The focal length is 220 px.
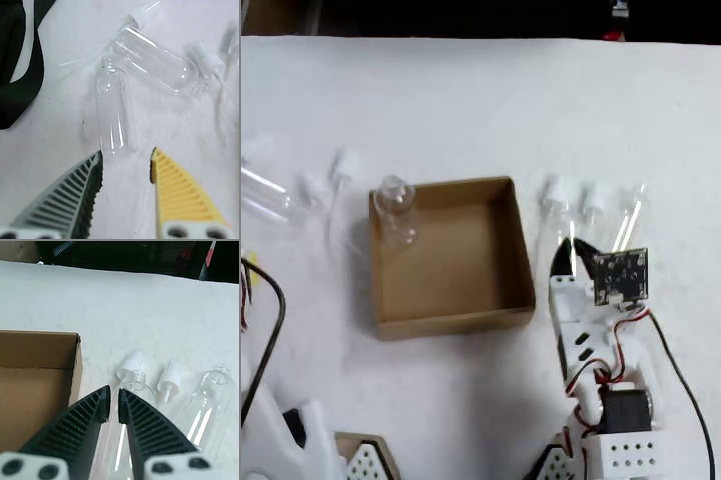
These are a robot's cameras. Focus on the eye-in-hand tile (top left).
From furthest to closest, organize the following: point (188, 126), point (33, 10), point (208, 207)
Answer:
1. point (33, 10)
2. point (188, 126)
3. point (208, 207)

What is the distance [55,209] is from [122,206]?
0.519 feet

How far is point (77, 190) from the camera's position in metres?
0.098

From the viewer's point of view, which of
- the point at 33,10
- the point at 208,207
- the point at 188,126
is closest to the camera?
the point at 208,207

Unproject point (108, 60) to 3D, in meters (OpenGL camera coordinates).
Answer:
(-0.014, 0.074, -0.285)

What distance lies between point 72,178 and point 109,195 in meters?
0.145

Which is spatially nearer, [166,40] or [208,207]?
[208,207]

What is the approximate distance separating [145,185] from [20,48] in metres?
0.261

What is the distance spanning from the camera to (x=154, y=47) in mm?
275

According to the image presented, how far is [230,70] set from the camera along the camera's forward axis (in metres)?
0.244

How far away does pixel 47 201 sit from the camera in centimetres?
9.0

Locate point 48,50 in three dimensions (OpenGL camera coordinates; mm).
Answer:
(-100, 97, -316)

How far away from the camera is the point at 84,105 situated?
27.6cm

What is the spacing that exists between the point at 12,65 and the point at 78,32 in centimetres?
10.5

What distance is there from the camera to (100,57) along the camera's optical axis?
290mm

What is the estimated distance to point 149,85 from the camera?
26.2 centimetres

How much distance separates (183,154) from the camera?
23.2cm

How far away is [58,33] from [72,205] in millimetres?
287

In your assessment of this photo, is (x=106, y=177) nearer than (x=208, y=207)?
No

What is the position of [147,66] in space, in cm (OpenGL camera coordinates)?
(3.4, 6.4, -27.0)

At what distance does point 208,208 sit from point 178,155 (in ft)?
0.490

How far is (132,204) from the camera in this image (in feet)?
0.757

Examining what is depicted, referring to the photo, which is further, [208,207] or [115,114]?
[115,114]
